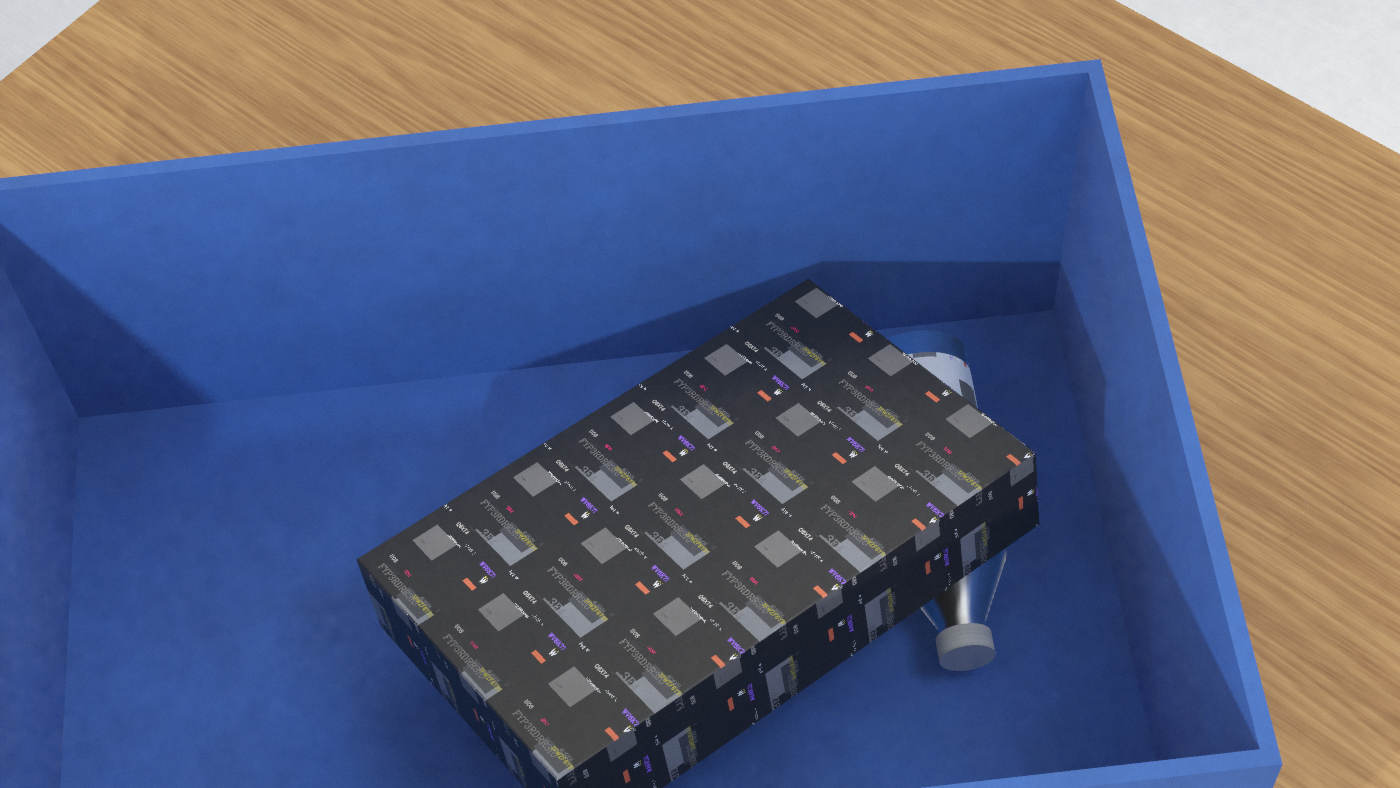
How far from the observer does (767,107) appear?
1.21 meters

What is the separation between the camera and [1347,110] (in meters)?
2.61

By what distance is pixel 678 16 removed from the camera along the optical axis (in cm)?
154.0

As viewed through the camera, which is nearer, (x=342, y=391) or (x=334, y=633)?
(x=334, y=633)

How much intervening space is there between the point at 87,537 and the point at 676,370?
0.36 meters

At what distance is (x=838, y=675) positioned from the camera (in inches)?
50.11

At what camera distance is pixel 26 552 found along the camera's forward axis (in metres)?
1.24

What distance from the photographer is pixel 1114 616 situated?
1285mm

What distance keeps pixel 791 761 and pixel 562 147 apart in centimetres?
34.8

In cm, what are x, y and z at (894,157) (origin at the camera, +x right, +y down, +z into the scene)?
(10.5, -12.7, 125.7)

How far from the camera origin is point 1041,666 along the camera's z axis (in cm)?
127.0

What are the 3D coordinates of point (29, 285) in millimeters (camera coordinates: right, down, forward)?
(-366, -59, 1273)

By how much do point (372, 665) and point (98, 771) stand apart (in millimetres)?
156

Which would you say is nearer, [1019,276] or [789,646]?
[789,646]

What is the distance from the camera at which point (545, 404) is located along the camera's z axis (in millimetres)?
1376

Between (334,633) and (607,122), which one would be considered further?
(334,633)

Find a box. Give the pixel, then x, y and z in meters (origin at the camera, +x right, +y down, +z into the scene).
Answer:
(701, 547), at (0.001, 0.078, 1.182)

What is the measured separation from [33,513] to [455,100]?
1.337 feet
